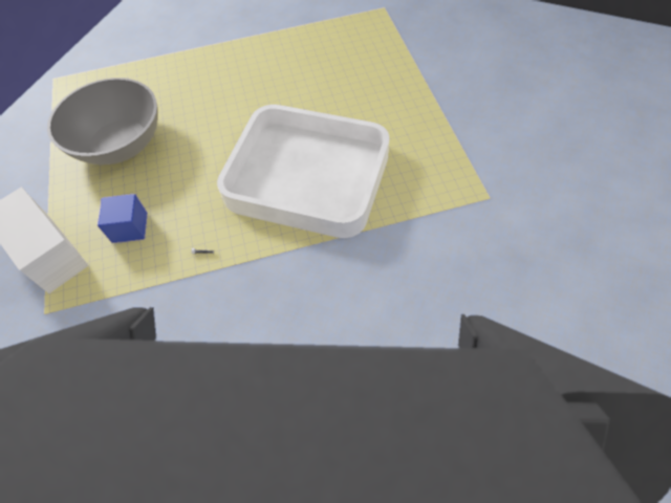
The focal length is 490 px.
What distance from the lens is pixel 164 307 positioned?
43.3 centimetres

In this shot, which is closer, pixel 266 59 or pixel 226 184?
pixel 226 184

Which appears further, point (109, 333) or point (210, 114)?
point (210, 114)

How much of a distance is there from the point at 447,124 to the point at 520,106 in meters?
0.086

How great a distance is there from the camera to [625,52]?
57.3cm

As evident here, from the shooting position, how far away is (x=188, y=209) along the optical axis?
1.596 feet

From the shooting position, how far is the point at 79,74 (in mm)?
599

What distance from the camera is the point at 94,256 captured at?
1.520 ft

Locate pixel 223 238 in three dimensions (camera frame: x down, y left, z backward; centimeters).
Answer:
(-1.2, 10.6, -46.6)

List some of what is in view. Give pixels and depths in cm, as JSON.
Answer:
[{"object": "tray", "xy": [306, 170], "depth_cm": 50.0}, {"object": "bolt", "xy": [202, 250], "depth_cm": 45.5}, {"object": "block", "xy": [123, 218], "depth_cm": 44.5}, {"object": "bowl", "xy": [104, 121], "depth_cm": 54.6}]

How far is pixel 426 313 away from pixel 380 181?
0.147 meters

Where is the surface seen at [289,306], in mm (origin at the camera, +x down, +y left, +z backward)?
(48, 40, -428)

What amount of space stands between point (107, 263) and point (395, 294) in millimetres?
268

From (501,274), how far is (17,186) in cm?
49.4

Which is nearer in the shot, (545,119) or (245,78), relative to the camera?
(545,119)

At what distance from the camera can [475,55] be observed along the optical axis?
0.584 metres

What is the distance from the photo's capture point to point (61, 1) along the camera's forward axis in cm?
203.8

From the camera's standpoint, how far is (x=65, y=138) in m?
0.513
